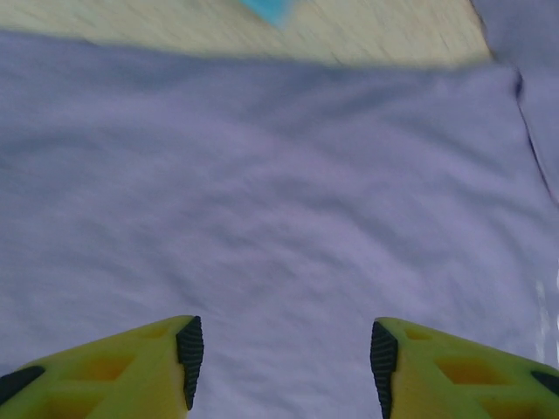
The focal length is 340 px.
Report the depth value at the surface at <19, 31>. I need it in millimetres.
Approximately 178 millimetres.
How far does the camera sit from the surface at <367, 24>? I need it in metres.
The camera is 0.227 metres from the surface at <367, 24>.
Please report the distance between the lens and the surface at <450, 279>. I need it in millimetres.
It's roughly 254 millimetres from the lens.
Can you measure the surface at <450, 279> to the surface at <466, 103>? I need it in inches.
~5.2 inches
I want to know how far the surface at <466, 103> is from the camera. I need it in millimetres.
It's about 250 millimetres away.
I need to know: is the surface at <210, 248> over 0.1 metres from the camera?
Yes.
